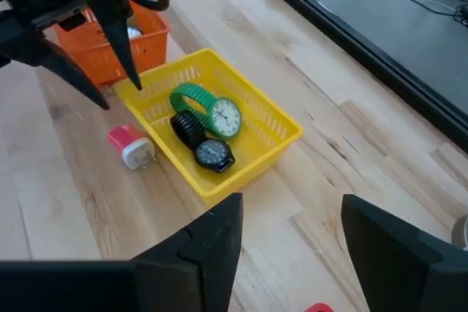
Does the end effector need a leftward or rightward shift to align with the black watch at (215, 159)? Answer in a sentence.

To center on the black watch at (215, 159), the arm must translate left.

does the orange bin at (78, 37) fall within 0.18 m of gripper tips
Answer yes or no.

No

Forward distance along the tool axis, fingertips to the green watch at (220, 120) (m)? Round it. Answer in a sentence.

To be level with the green watch at (220, 120), the gripper must still advance 0.19 m.

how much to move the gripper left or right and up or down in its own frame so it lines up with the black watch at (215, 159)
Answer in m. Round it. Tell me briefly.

The gripper should go 0.06 m left and 0.04 m down.

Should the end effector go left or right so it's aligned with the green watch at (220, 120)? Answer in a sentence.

Relative to my fingers, the green watch at (220, 120) is on my left.

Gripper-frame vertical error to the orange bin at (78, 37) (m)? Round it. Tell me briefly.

You'd move 0.08 m up.

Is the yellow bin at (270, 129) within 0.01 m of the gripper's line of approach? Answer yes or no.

No

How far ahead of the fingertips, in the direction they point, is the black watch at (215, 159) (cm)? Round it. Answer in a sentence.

The approach depth from the fingertips to the black watch at (215, 159) is about 16 cm.

